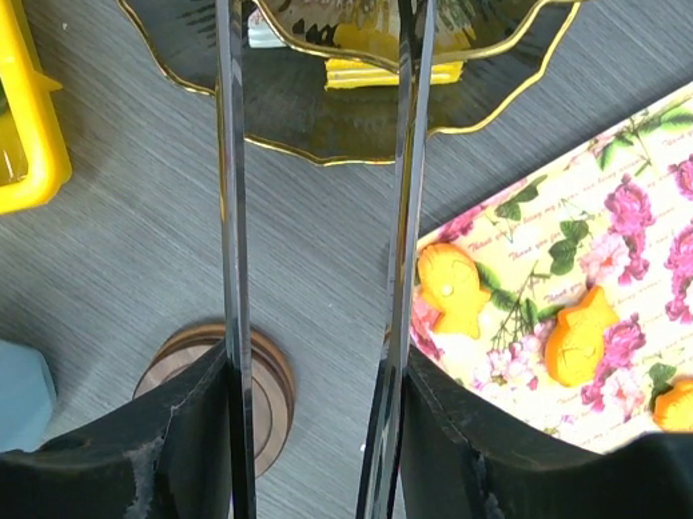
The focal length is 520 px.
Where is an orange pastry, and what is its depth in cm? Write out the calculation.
Location: (576, 342)
Endpoints: (560, 381), (601, 289)
Apparent size = sqrt((601 - 560)**2 + (381 - 289)**2) = 101 px
True size ~ 6.2 cm
Distance = focal length * true size / apparent size = 520 * 6.2 / 101 = 31.9 cm
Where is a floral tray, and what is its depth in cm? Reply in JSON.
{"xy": [641, 215], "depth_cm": 32.2}
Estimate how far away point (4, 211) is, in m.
0.244
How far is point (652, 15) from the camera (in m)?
0.308
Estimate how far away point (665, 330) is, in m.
0.334
